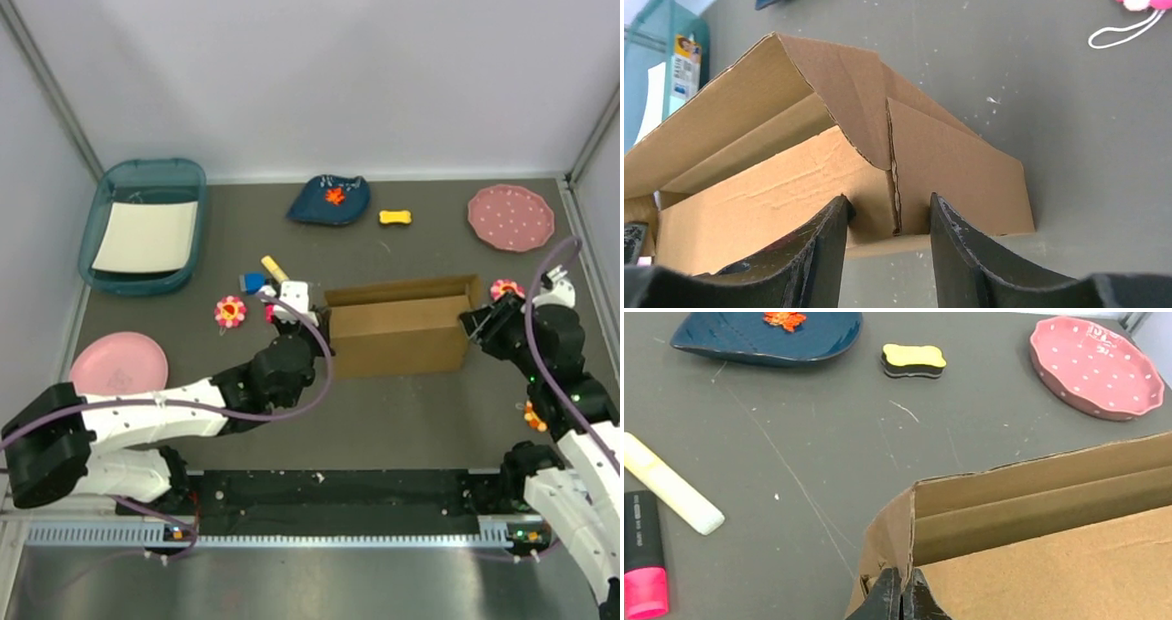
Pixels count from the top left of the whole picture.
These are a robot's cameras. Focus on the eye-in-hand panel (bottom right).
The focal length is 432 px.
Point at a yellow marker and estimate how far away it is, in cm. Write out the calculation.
Location: (663, 482)
Opposite edges: (655, 493), (674, 471)
Apparent size = sqrt((674 - 655)**2 + (493 - 471)**2) = 29 px
Real size ~ 2.4 cm
Depth = focal length * real size / apparent size = 432 * 2.4 / 29 = 35.8 cm
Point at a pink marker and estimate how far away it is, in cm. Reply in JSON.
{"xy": [642, 558], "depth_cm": 30.6}
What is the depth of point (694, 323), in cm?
42.6
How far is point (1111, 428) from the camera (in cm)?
54.5
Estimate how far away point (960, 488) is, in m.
0.162
